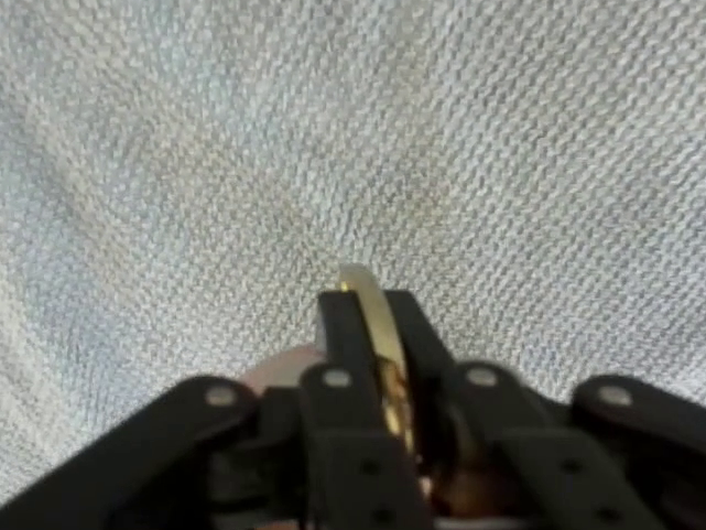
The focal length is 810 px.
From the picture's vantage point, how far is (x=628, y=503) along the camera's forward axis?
0.10 m

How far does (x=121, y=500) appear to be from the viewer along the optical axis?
0.10 m

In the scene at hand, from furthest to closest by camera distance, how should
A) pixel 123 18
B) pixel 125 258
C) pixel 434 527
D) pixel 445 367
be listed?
pixel 125 258 → pixel 123 18 → pixel 445 367 → pixel 434 527

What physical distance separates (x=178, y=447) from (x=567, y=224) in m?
0.21

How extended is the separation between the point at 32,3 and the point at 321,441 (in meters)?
0.17

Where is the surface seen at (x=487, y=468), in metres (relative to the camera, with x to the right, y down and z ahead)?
(0.018, 0.028, 0.114)

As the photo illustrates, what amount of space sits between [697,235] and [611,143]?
53mm

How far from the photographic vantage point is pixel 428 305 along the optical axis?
0.964ft

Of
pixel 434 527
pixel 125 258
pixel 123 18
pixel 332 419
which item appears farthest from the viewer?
pixel 125 258

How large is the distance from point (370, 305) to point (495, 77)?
0.12 m

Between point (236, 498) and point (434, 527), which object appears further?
point (236, 498)

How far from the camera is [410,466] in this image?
100 millimetres

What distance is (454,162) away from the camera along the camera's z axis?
0.27m

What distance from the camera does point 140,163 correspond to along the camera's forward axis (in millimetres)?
247

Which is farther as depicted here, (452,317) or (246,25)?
(452,317)

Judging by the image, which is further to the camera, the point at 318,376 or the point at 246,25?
the point at 246,25

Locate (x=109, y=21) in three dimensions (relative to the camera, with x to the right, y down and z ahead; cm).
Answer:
(-6.9, -7.0, 22.3)

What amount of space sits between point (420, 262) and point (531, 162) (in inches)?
1.89

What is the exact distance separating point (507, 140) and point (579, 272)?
61 millimetres

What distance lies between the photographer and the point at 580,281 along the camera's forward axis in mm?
301

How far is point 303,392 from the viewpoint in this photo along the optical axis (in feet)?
0.41

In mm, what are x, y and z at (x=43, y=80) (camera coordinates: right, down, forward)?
(-91, -55, 229)

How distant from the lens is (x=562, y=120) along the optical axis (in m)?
0.27
